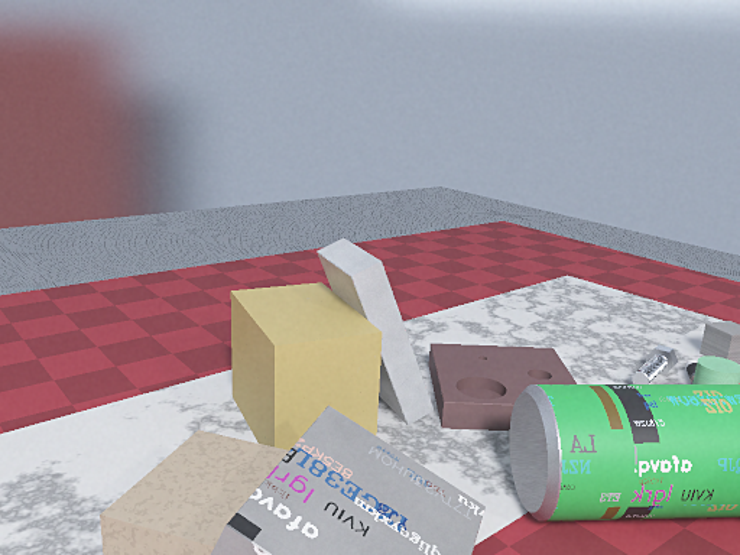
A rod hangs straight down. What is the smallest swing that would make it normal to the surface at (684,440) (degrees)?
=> 51
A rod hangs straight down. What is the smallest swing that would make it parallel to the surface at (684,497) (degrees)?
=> 10
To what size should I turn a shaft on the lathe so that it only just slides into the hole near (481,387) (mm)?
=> 32
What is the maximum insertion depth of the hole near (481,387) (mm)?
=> 8
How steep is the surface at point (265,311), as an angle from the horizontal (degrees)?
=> 0
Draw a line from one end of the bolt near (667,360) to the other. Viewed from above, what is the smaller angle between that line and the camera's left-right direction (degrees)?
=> 51
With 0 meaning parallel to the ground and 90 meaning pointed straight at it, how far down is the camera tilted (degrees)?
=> 17
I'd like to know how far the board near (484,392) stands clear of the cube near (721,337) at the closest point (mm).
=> 141
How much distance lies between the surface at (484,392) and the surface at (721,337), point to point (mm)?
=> 221
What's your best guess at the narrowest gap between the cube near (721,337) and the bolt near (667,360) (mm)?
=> 49
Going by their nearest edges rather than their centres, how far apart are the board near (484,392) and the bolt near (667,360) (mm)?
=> 50
